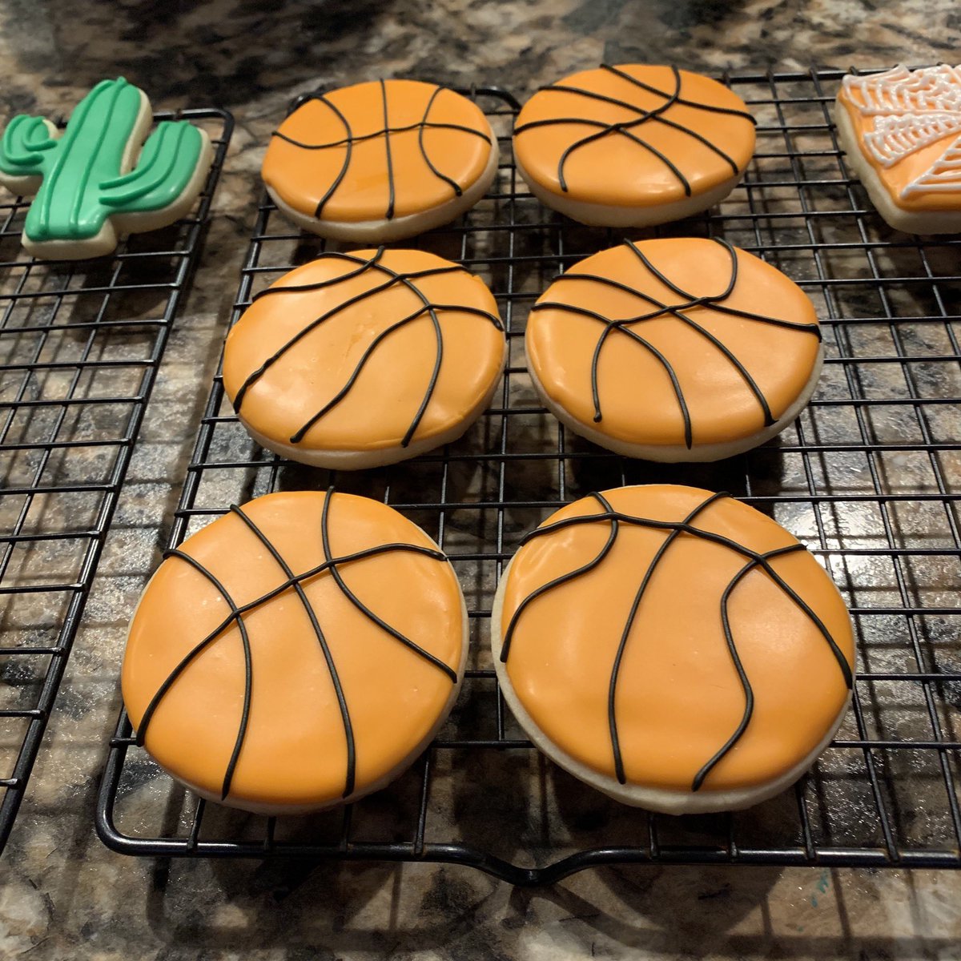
[request] Check whether the width of the orange and white cookie @ x=673, y=649 is under 200 millimetres. Format: JSON
[reply] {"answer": true}
[request] Tell me how far into the scene the orange and white cookie @ x=673, y=649 sits, measured from the camera. Measure in mm. Format: JSON
[reply] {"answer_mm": 229}
